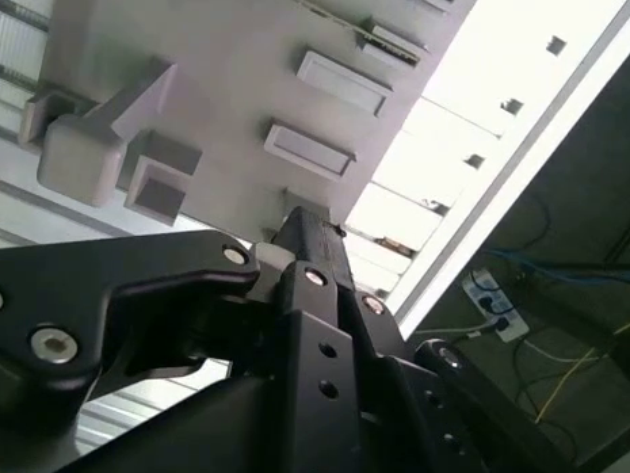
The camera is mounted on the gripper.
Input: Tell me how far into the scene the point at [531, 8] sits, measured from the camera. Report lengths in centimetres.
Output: 32.3 cm
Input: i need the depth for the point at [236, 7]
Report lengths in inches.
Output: 12.2 in
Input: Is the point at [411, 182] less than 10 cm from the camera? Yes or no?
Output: no
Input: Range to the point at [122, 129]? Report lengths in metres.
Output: 0.243 m
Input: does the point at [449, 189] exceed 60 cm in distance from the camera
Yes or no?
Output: no
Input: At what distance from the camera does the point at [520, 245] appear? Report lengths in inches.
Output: 52.5 in
